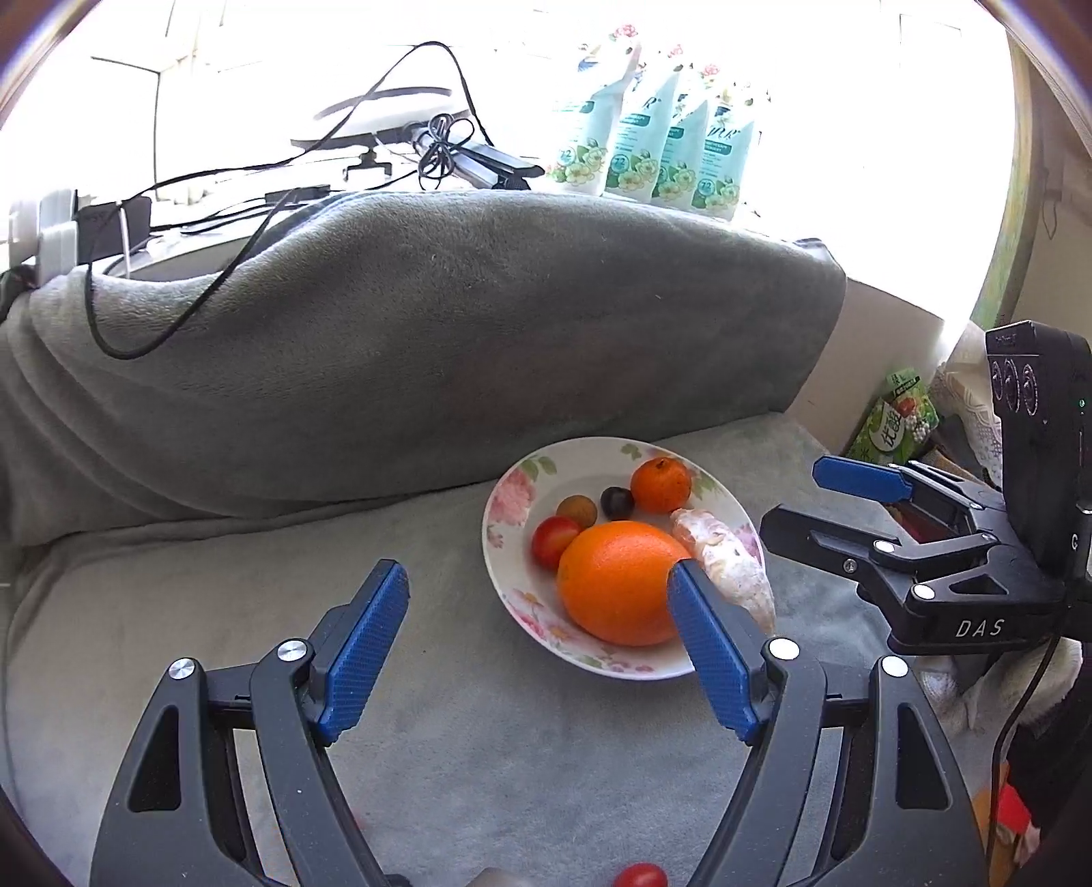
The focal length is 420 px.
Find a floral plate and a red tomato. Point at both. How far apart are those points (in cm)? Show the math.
Floral plate: pixel (519, 477), depth ≈ 27.1 cm
Red tomato: pixel (554, 539), depth ≈ 23.7 cm
Gap in the image plane ≈ 4.0 cm
Depth gap = 27.1 − 23.7 = 3.4 cm
Total distance = √(gap in the image plane² + depth gap²) = √(4.0² + 3.4²) = 5.2 cm
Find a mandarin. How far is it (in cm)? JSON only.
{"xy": [660, 484], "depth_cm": 25.9}
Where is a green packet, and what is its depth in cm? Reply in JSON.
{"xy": [894, 416], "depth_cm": 54.2}
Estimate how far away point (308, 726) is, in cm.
5.3
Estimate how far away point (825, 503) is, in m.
0.321
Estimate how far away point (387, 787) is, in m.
0.141
